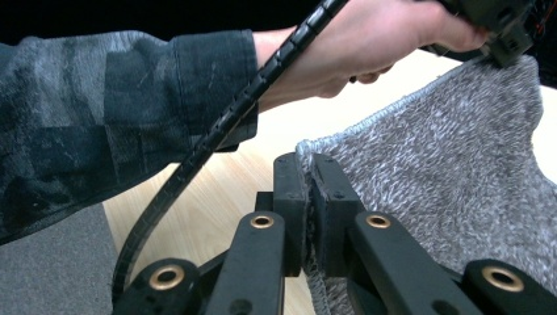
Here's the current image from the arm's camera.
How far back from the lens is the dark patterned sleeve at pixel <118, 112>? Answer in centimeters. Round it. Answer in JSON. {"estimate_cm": 15}
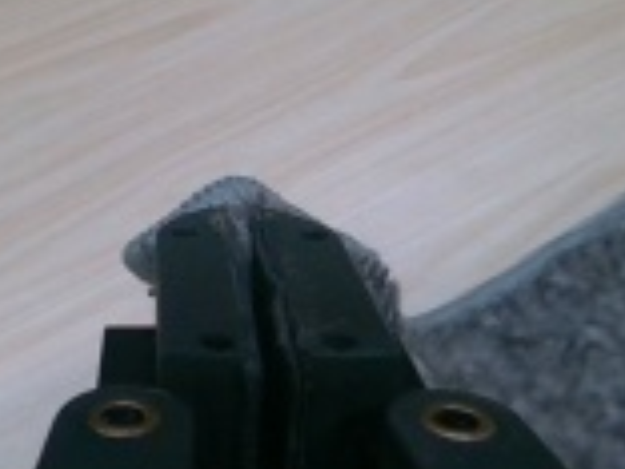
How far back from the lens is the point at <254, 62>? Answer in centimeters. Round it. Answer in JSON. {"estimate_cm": 28}
